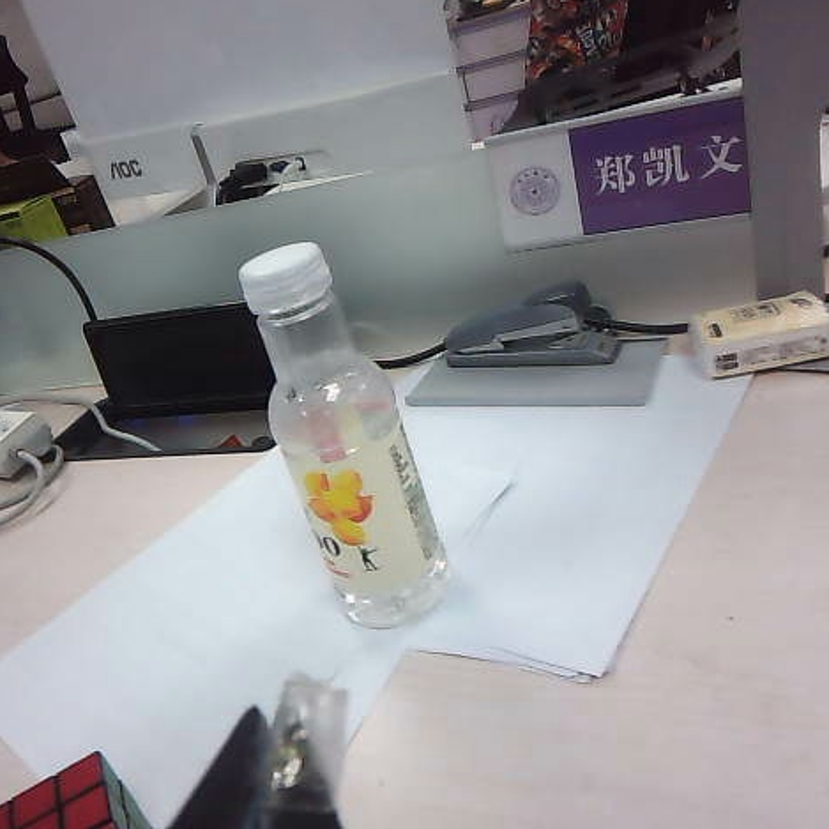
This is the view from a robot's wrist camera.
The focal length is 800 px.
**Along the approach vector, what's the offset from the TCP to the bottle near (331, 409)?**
0.255 metres.

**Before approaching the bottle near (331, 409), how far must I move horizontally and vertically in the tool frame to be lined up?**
Left: 0.003 metres, down: 0.117 metres.

